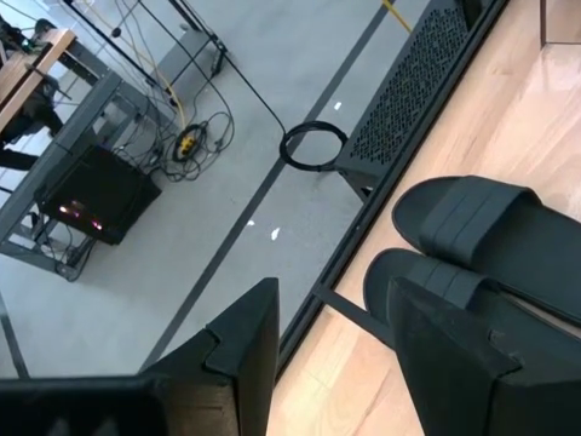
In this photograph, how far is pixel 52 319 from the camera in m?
2.534

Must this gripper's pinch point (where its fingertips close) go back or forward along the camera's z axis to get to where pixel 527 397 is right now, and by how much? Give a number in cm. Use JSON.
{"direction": "back", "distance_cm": 5.9}

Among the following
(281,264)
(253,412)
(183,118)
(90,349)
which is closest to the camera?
(253,412)

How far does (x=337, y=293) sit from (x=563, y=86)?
368 millimetres

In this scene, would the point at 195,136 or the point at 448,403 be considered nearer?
the point at 448,403

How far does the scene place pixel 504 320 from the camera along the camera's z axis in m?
0.329

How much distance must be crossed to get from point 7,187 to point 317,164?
2.342m

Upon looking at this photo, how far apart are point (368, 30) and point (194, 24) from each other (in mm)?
1433

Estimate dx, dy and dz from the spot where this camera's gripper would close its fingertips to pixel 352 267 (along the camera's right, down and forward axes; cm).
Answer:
(6.9, 4.3, 39.4)

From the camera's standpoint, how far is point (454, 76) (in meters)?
0.554

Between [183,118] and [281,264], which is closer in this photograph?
[281,264]

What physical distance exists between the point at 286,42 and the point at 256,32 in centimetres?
40.8

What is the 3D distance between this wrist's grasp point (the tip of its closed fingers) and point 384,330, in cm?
32.1

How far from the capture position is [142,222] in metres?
2.505

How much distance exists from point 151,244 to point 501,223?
2.234m

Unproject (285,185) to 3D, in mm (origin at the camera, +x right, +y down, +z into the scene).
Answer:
(-26, -160, 1976)

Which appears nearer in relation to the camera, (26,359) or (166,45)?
(26,359)

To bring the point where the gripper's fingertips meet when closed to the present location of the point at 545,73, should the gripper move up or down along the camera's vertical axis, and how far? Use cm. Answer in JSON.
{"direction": "up", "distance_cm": 20.1}

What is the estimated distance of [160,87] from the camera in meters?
2.894

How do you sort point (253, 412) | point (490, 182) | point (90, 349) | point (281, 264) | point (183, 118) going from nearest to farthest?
point (253, 412)
point (490, 182)
point (281, 264)
point (90, 349)
point (183, 118)

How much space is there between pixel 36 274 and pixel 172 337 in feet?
5.495

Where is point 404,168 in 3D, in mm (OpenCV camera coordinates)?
(157, -67, 537)

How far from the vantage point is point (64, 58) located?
8.050ft

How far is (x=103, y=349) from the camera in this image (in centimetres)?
212.4

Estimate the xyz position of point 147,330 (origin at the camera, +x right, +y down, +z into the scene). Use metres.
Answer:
(-0.738, 0.578, 2.018)

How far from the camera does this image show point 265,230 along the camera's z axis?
1.901 metres

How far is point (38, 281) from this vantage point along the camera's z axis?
287.3cm
